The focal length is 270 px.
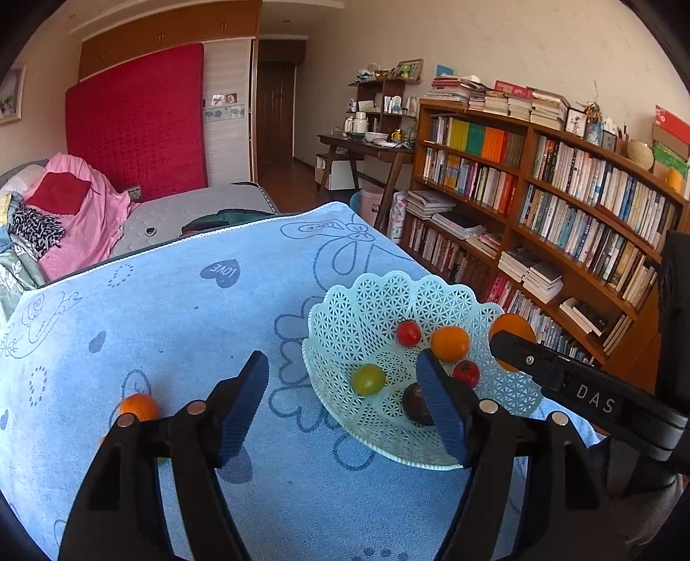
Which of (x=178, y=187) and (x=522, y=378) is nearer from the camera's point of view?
(x=522, y=378)

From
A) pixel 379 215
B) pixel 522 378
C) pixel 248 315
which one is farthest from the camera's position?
pixel 379 215

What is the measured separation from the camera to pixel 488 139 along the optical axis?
45.22 inches

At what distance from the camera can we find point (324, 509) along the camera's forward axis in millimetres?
144

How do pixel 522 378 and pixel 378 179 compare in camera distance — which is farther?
pixel 378 179

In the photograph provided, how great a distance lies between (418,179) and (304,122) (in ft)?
11.65

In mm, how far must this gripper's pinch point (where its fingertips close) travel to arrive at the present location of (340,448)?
113

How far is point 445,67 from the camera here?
1.22 m

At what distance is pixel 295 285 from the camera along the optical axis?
0.35 meters

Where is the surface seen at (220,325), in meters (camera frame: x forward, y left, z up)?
(0.285, 0.142, -0.047)

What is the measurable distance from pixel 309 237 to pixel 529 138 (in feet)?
3.83

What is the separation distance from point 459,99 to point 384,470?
162.9 cm

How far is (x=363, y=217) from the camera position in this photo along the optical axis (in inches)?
88.69

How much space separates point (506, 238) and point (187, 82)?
316.6 centimetres

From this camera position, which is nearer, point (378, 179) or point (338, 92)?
point (378, 179)

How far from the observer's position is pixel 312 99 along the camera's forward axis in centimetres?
358.8

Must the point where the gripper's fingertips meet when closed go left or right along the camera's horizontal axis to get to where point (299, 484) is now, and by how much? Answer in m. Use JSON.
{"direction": "left", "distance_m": 0.033}

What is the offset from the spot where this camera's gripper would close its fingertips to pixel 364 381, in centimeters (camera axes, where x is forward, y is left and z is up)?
(8.0, -1.9, -4.6)

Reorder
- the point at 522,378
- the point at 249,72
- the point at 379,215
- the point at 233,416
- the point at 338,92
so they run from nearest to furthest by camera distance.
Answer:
the point at 233,416, the point at 522,378, the point at 379,215, the point at 249,72, the point at 338,92

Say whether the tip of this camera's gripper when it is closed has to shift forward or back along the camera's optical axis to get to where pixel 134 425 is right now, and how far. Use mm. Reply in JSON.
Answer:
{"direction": "back", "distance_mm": 76}

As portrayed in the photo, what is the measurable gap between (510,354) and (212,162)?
338.1 centimetres

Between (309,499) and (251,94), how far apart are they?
360.9 cm

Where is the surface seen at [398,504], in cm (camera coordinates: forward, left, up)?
(14.6, -4.2, -16.5)

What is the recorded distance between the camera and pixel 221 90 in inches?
89.57

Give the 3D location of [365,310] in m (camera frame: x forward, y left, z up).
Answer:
(0.279, -0.025, -0.027)

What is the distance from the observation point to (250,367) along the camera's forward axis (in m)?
0.09

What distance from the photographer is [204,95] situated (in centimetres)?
219.7
